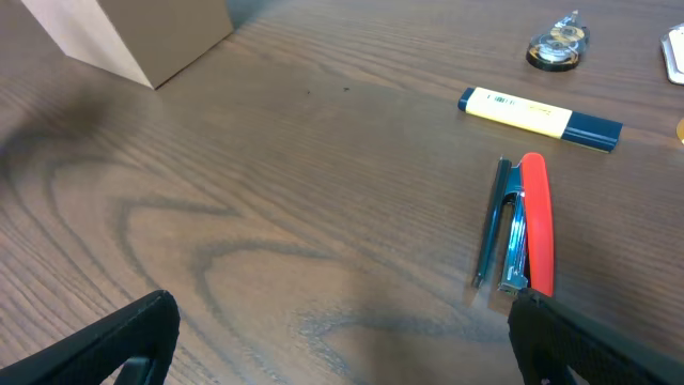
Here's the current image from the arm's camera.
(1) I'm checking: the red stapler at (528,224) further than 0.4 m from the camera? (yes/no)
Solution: No
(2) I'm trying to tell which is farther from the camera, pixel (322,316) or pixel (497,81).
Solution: Pixel (497,81)
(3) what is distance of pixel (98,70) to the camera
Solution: 0.429 m
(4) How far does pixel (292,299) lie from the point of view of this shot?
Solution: 0.218 m
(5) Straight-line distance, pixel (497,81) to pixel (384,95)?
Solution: 0.105 m
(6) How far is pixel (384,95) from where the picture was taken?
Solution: 0.326 m
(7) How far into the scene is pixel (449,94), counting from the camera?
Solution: 0.315 m
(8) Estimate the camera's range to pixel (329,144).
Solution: 0.296 m
